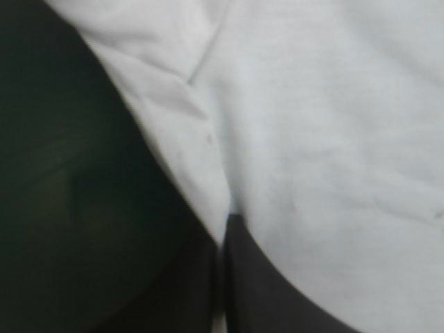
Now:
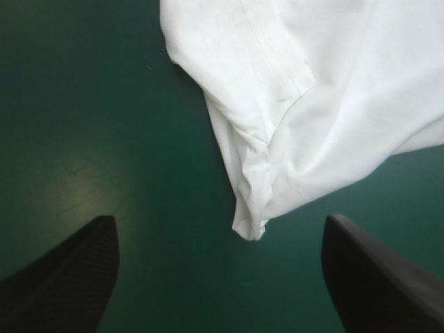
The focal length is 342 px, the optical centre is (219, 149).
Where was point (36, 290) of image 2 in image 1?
on the gripper
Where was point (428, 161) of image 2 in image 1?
out of view
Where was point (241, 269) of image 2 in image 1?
out of view
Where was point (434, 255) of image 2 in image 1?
out of view
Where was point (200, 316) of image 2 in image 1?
out of view
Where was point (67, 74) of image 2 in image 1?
out of view
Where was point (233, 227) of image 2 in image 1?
out of view
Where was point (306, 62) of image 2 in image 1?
out of view
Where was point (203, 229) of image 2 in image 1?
out of view
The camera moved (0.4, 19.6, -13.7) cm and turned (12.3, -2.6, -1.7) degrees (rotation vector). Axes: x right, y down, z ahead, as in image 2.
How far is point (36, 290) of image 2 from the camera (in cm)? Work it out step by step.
Match in image 1: it moves with the camera, so can't triangulate
Estimated depth: about 7.3 cm
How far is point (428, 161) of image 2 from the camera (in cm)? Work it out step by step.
Match in image 1: out of view, so can't triangulate
Estimated depth: about 26.2 cm
